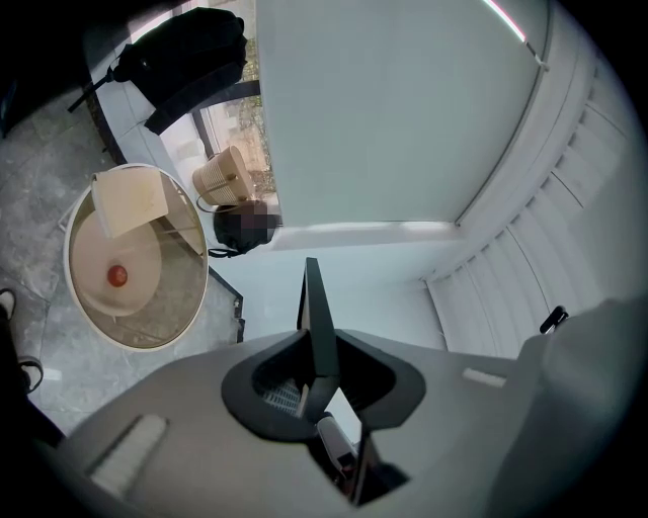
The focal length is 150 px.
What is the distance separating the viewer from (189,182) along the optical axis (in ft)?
1.83

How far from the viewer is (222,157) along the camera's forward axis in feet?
1.78

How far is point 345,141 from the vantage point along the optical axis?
2.197ft

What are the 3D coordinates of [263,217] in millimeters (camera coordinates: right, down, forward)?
(-346, -237, 836)

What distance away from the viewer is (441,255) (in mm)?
1494

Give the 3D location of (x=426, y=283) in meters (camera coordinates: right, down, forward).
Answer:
(1.592, 0.404, 2.083)

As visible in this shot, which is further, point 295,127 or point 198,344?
point 198,344

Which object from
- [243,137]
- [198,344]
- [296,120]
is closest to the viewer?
[296,120]

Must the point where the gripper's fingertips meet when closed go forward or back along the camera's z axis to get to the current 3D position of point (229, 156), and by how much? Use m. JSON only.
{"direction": "forward", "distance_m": 0.433}

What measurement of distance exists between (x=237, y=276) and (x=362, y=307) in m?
1.52

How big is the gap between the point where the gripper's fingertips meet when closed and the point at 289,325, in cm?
185.9

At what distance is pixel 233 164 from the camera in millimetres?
573

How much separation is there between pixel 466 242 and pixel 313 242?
164.8cm

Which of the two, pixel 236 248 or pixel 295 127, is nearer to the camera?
pixel 295 127

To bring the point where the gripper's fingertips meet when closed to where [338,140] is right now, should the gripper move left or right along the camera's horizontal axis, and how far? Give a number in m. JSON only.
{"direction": "right", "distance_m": 0.069}

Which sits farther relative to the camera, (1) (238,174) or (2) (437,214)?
(2) (437,214)

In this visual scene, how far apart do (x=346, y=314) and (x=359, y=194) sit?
144.3cm

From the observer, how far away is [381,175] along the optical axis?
864 mm

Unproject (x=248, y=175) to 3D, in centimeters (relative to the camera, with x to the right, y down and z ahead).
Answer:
(-40.9, -44.9, 72.6)

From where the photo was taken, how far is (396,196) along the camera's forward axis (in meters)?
1.02

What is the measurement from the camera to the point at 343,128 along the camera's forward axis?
2.016 feet

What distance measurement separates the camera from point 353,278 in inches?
66.56

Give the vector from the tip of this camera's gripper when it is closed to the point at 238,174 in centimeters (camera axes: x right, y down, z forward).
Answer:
(-41.1, -44.9, 50.7)

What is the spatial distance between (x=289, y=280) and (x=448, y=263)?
1.97 meters

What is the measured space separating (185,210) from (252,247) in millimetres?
385

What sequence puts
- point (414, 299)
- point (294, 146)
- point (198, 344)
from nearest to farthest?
point (294, 146) → point (198, 344) → point (414, 299)

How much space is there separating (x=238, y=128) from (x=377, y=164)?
3.093 ft
